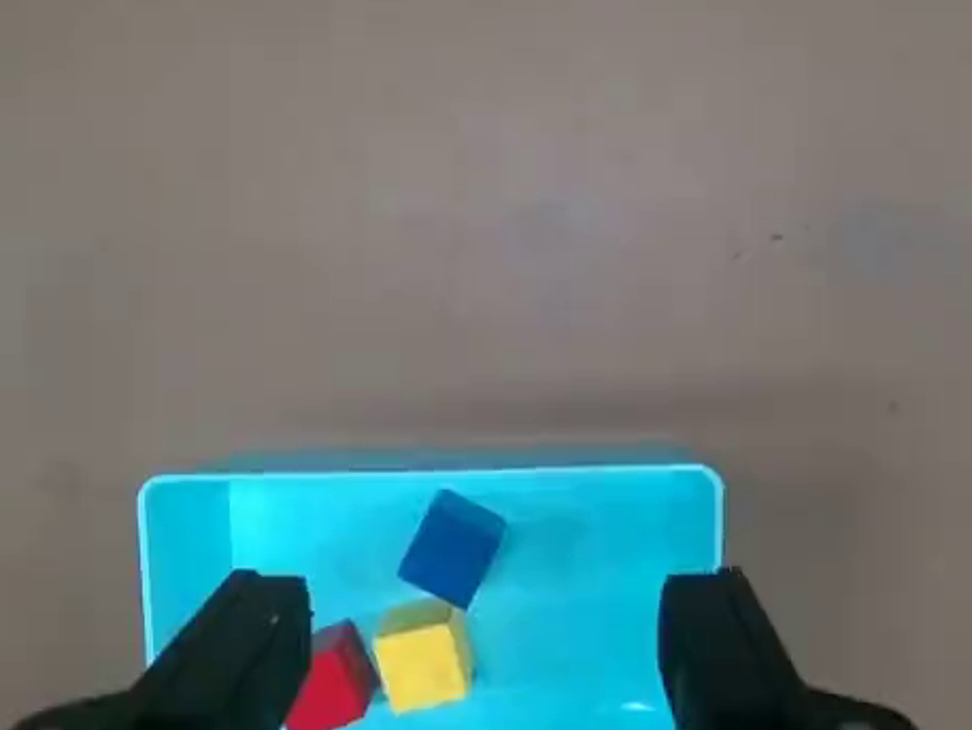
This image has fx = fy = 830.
- depth reading for the yellow block @ (424, 660): 497 millimetres
- estimated width of the yellow block @ (424, 660): 56 millimetres
- the blue block @ (454, 548)_width: 48 millimetres
